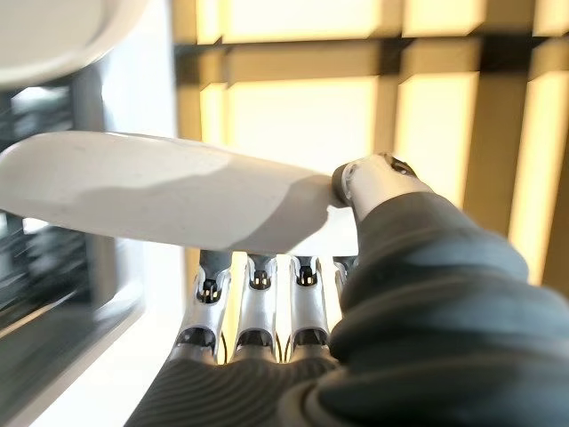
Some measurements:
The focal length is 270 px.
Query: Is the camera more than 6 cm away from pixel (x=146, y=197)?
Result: Yes.
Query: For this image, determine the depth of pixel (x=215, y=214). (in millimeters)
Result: 93
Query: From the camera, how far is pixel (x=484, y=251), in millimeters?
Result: 46
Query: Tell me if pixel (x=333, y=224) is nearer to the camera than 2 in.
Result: No.
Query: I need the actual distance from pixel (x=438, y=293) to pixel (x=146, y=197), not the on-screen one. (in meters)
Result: 0.084
